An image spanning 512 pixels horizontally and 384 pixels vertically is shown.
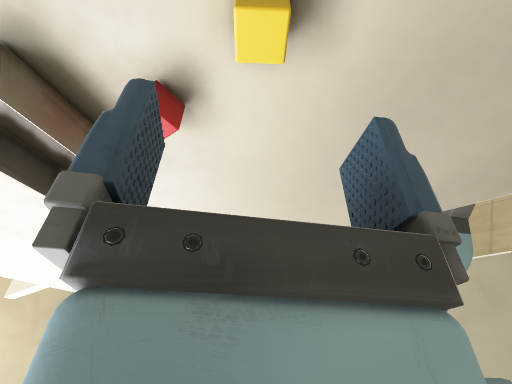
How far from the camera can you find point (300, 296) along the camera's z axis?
0.201 feet

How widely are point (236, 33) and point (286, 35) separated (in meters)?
0.032

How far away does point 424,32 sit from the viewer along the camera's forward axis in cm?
20.0

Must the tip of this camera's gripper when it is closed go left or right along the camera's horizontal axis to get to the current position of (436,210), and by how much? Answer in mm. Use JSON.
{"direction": "right", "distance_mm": 59}

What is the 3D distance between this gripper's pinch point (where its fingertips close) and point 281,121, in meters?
0.152

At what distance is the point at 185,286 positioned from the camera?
0.057 metres

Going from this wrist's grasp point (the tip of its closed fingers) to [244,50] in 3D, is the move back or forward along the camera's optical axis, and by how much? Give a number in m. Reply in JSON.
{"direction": "forward", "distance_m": 0.050}

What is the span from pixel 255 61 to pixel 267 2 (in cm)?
3.5

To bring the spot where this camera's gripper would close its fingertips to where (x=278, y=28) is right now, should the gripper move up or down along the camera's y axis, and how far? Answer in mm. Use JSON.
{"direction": "up", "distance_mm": 74}

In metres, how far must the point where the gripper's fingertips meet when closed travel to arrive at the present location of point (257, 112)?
0.144

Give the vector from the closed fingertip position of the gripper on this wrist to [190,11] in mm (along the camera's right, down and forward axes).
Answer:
(-50, -101, 63)

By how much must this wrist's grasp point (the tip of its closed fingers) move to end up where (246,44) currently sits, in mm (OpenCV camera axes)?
(-9, -69, 47)

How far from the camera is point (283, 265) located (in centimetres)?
6.4

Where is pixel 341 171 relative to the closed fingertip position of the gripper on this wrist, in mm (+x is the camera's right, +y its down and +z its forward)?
(44, 18, 17)

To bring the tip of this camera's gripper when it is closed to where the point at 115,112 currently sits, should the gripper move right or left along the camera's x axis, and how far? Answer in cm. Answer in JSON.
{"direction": "left", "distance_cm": 5.2}

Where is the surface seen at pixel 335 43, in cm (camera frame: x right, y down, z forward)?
(6.3, -11.7, 20.8)

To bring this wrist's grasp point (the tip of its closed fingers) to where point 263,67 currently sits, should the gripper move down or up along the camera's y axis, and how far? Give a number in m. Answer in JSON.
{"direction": "up", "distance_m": 0.077}

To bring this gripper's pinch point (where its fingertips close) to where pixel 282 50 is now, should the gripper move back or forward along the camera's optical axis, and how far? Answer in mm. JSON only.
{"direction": "forward", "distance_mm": 50}

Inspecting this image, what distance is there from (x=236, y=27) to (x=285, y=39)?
1.28 inches

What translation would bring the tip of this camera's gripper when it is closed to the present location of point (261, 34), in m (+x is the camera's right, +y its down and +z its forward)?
(0.001, -0.072, 0.042)
